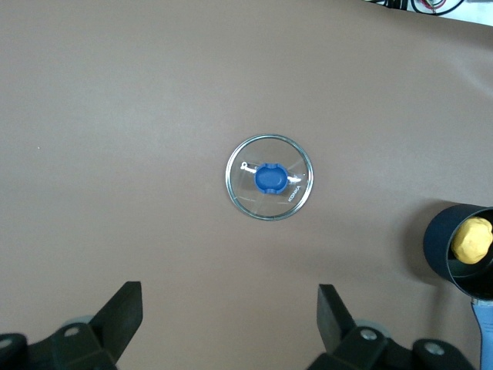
<question>What would it take, sideways and vertically, for the arm to point at the blue knob?</question>
<answer>Correction is 5.1 cm to the right and 5.2 cm up.</answer>
<question>Quick check: fingertips to the blue knob, along the approach axis, how far?</question>
<answer>Close to 38.8 cm.</answer>
